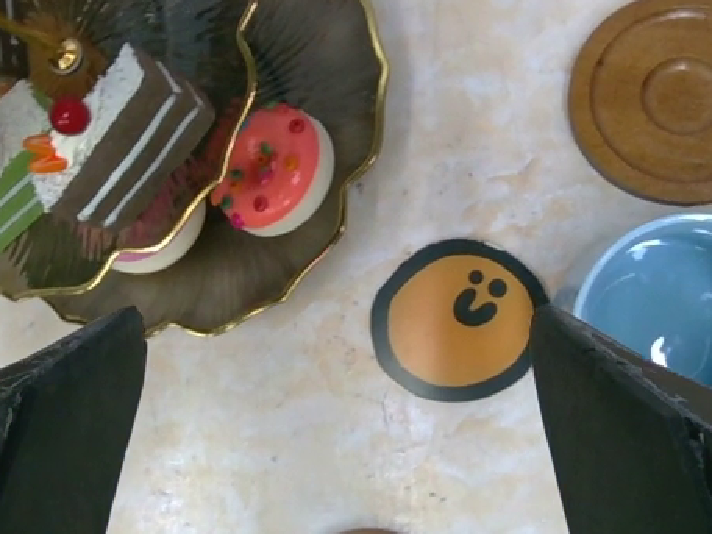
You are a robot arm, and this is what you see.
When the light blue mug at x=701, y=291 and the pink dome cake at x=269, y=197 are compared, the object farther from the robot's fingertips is the light blue mug.
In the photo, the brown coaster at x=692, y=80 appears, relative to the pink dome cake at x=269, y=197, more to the right.
